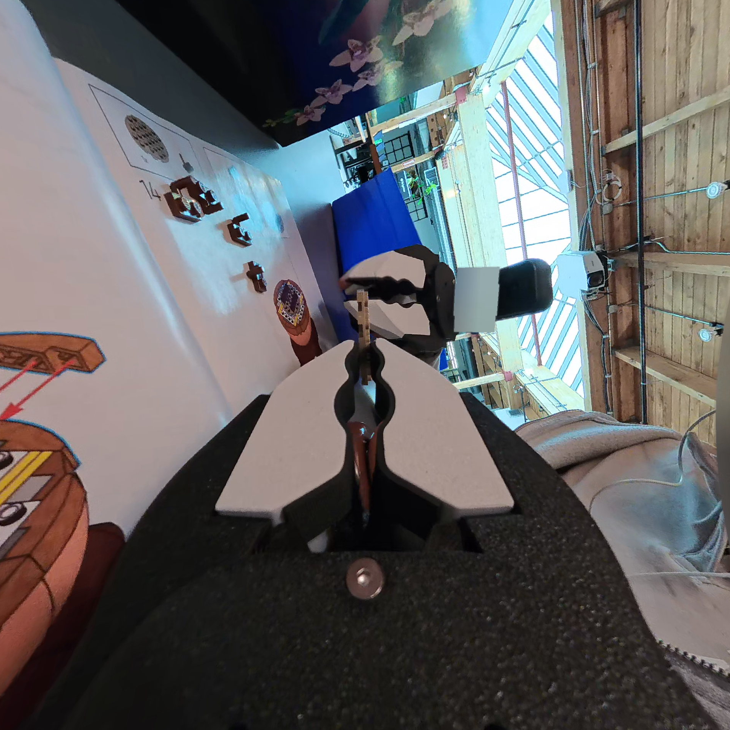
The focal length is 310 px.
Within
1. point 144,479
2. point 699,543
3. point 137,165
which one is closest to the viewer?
point 144,479

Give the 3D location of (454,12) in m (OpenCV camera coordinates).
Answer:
(0.054, -0.214, 0.185)

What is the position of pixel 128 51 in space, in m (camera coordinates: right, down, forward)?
(-0.094, -0.125, 0.121)

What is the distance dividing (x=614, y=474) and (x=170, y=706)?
1.274ft

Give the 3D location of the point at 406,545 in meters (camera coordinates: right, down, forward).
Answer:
(0.024, 0.107, 0.185)

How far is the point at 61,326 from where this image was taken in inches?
2.69

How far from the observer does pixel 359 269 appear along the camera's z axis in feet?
0.69

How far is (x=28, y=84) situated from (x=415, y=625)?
0.13m

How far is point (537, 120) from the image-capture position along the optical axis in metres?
4.79

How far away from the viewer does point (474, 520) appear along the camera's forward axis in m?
0.06

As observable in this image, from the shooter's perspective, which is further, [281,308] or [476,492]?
[281,308]

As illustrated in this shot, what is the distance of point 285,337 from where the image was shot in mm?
193

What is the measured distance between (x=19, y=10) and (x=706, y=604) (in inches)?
16.37

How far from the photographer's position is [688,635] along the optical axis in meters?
0.20

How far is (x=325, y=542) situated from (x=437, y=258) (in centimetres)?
24.8

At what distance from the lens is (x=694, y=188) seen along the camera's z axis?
9.177 feet

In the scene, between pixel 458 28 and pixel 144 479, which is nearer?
pixel 144 479

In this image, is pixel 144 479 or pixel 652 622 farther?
pixel 652 622

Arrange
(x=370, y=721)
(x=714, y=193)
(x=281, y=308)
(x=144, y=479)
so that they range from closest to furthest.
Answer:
(x=370, y=721) → (x=144, y=479) → (x=281, y=308) → (x=714, y=193)

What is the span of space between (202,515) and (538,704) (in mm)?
61

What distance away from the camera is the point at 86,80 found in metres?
0.10

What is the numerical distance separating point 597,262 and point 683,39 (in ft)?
5.92

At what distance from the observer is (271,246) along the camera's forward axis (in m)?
0.21
